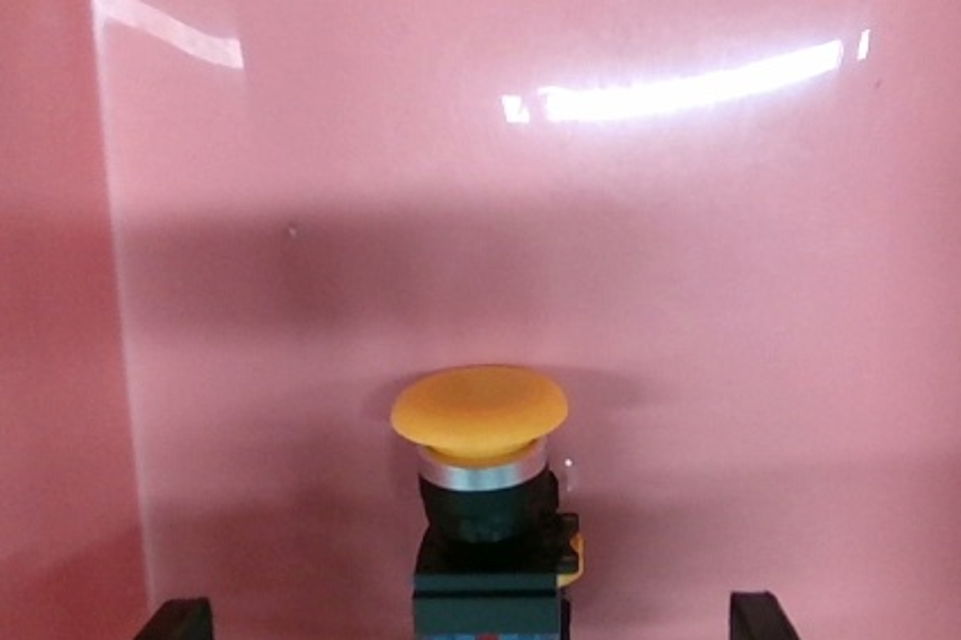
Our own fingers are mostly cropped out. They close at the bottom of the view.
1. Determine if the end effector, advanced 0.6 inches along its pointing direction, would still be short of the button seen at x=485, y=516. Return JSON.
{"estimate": true}
